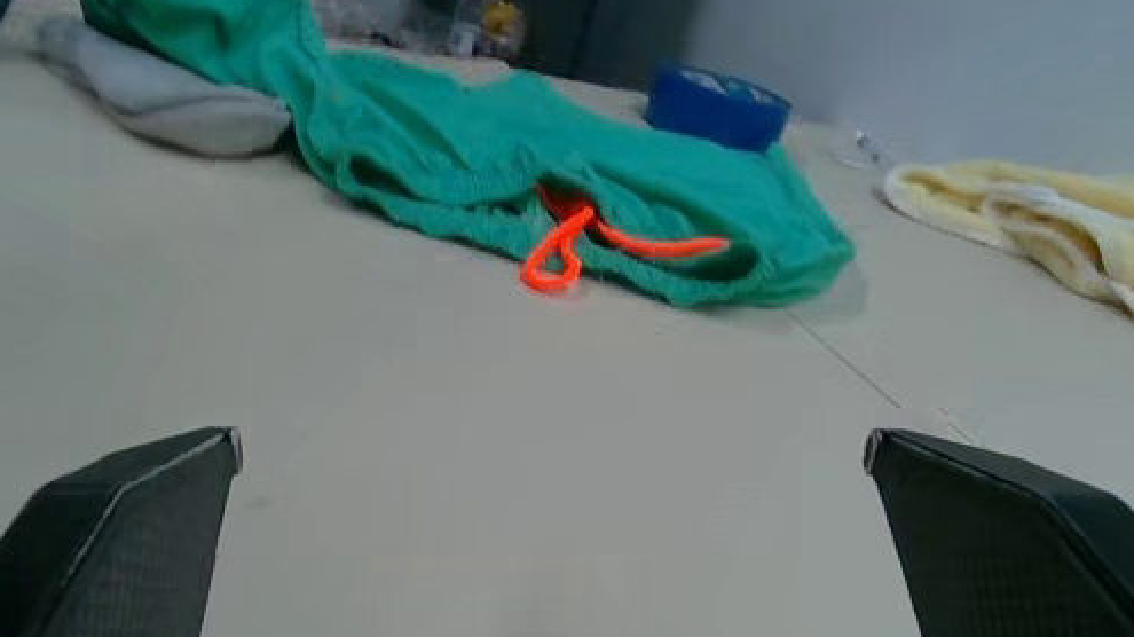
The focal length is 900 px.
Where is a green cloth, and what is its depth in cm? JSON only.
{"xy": [445, 154], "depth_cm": 49.5}
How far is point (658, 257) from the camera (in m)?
0.450
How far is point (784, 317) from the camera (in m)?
0.464
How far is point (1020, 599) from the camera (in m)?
0.074
